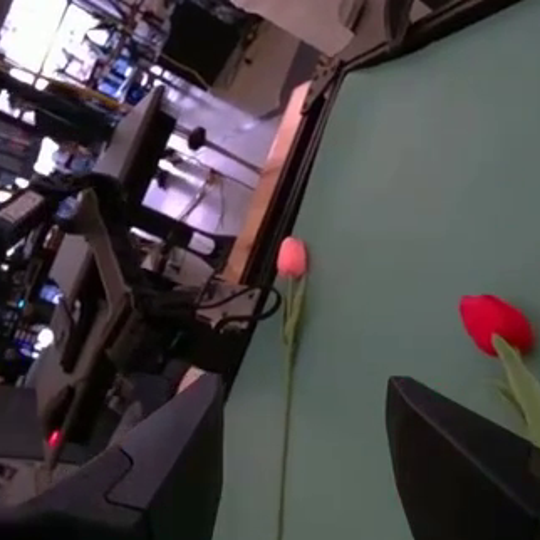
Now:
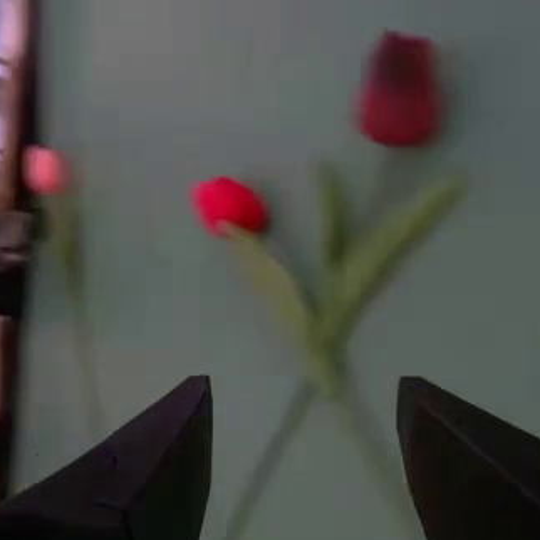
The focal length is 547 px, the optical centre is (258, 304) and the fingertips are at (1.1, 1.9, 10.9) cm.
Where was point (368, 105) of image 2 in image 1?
out of view
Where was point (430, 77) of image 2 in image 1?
out of view
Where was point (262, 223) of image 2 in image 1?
[529, 350]
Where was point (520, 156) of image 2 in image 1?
out of view
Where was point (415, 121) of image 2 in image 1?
out of view
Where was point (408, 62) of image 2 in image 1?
out of view
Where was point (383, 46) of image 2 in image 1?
out of view
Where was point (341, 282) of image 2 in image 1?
out of view
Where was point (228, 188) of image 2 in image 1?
[503, 308]
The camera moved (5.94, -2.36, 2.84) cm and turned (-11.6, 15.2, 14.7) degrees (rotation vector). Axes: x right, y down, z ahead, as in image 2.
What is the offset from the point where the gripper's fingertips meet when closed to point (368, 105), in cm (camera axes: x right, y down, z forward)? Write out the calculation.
Match in image 1: out of view, so can't triangulate
Depth ≈ 22.8 cm
Right of the camera = (x - centre x) × depth / focal length = (368 - 258) × 22.8 / 547 = 4.6 cm
Down from the camera = (y - centre y) × depth / focal length = (105 - 304) × 22.8 / 547 = -8.3 cm
Offset = (right, down, depth) - fingertips = (4.6, -8.3, 22.8) - (1.1, 1.9, 10.9) = (3.5, -10.2, 11.9) cm
Would the fingertips close on that exact spot? no
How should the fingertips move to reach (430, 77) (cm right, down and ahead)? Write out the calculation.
Match in image 1: out of view, so can't triangulate
Depth ≈ 22.2 cm
Right of the camera = (x - centre x) × depth / focal length = (430 - 258) × 22.2 / 547 = 7.0 cm
Down from the camera = (y - centre y) × depth / focal length = (77 - 304) × 22.2 / 547 = -9.2 cm
Offset = (right, down, depth) - fingertips = (7.0, -9.2, 22.2) - (1.1, 1.9, 10.9) = (5.9, -11.1, 11.3) cm
Would the fingertips close on that exact spot? no
